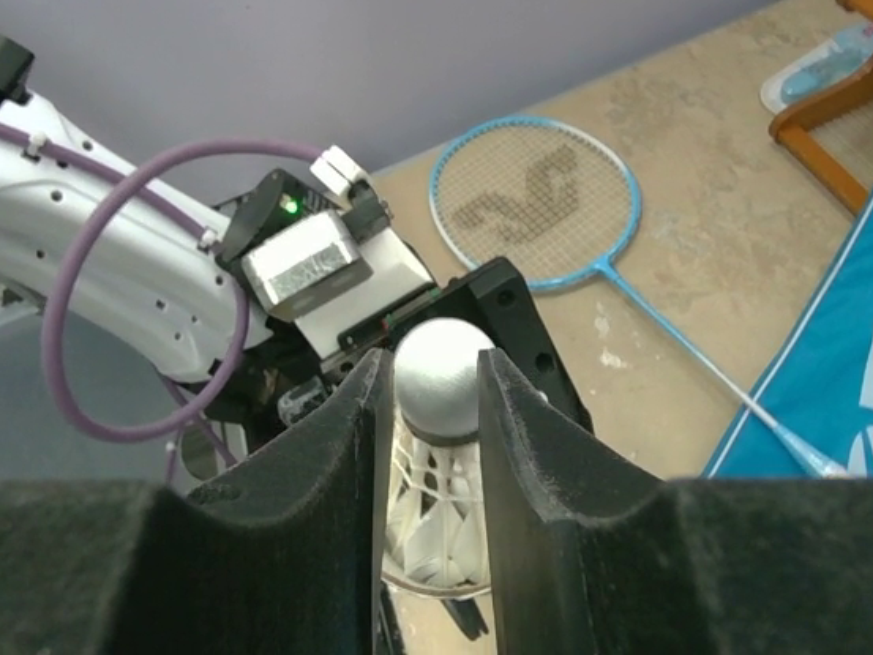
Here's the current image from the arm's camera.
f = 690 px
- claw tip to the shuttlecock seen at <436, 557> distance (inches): 2.2
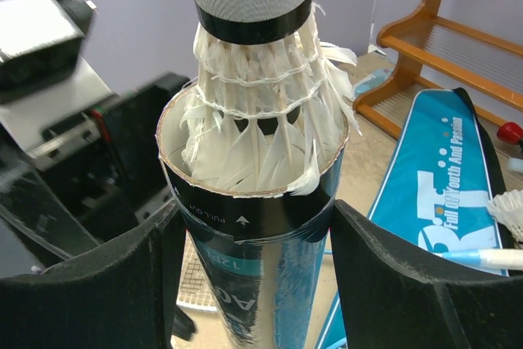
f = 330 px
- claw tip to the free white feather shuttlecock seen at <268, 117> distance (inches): 2.7
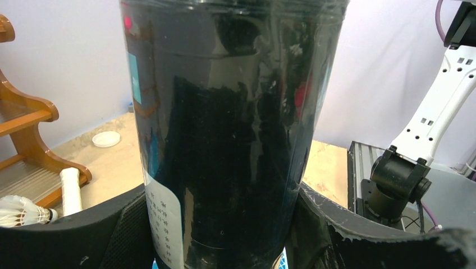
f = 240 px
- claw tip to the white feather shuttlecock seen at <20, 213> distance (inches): 15.6
